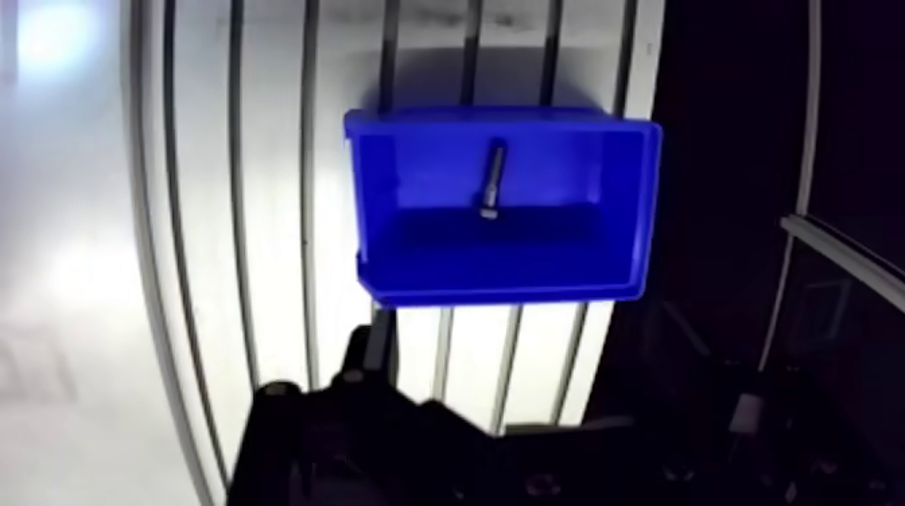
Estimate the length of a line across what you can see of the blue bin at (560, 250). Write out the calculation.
Real size ~ 17.1 cm
Edges: (356, 208), (654, 201)
Apparent size = sqrt((654 - 356)**2 + (208 - 201)**2) = 298 px
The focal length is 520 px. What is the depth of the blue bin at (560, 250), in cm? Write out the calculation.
Distance from the camera = focal length * real size / apparent size = 520 * 17.1 / 298 = 29.8 cm
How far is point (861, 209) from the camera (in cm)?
107.8
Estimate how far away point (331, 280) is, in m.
0.359
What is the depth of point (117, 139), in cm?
30.0
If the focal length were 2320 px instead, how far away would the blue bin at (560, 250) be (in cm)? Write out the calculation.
Distance from the camera = focal length * real size / apparent size = 2320 * 17.1 / 298 = 133.1 cm
